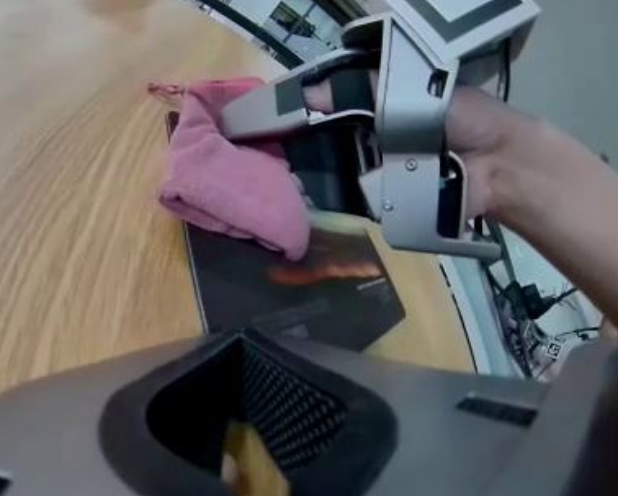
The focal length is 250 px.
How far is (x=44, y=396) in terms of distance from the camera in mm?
38

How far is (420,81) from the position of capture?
0.091 meters

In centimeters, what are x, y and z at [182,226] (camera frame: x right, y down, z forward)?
(-6.6, -1.0, 11.7)

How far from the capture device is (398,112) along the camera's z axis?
9.4 cm

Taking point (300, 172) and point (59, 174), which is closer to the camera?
point (59, 174)

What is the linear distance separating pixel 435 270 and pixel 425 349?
0.843ft

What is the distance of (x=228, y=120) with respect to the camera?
143mm

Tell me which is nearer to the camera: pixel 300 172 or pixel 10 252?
pixel 10 252

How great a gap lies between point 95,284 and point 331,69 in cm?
15.1

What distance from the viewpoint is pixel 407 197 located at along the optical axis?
0.368 ft

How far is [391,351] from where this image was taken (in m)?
0.225

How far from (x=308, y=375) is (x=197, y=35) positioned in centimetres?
44.8

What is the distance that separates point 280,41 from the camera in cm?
58.9

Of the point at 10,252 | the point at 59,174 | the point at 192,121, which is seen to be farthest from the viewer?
the point at 192,121

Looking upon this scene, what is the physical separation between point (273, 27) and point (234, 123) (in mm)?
6690

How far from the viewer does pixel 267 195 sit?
142 mm

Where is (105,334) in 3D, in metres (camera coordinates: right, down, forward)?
(-0.072, 0.036, 0.070)

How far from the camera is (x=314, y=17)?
4.410m

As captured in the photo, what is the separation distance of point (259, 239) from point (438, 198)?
0.328 ft

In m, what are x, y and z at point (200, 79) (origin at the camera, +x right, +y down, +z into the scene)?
(-0.107, -0.180, 0.205)

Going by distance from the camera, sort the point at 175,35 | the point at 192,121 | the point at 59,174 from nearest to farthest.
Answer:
the point at 59,174, the point at 192,121, the point at 175,35

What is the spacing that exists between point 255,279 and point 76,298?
94mm
